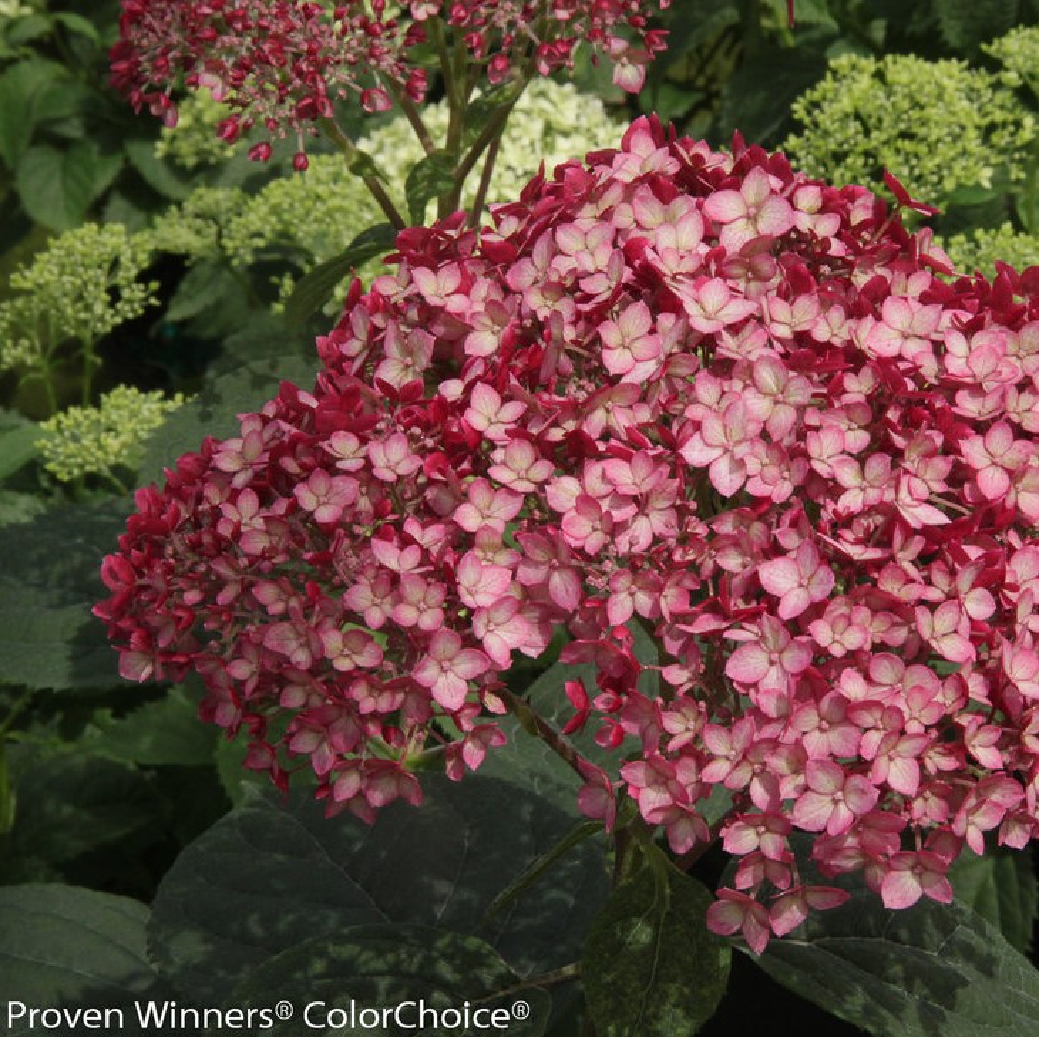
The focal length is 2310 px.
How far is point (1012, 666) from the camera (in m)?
0.427
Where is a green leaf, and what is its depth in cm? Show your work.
Location: (372, 882)
Edge pixels: (154, 908), (598, 857)
Size in pixels = √((598 - 154)² + (908 - 857)²) = 447 px
Real size ≈ 10.5 cm
Depth = focal length · real size / size in pixels = 2310 · 10.5 / 447 = 54.3 cm
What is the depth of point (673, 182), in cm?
48.4
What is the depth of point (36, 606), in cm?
58.8
